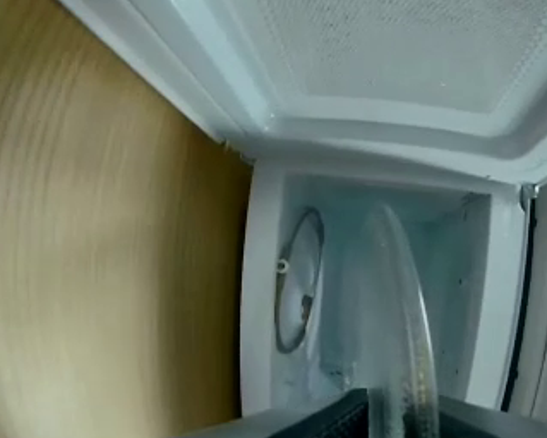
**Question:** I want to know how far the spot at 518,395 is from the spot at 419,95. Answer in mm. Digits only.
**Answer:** 3007

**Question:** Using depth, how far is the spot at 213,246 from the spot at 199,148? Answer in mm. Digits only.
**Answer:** 75

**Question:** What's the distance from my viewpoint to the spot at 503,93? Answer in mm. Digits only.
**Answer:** 91

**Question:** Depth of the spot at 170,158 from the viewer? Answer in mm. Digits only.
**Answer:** 170

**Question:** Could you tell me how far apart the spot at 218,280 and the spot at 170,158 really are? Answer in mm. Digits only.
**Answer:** 104

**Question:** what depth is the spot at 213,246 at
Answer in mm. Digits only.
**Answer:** 217

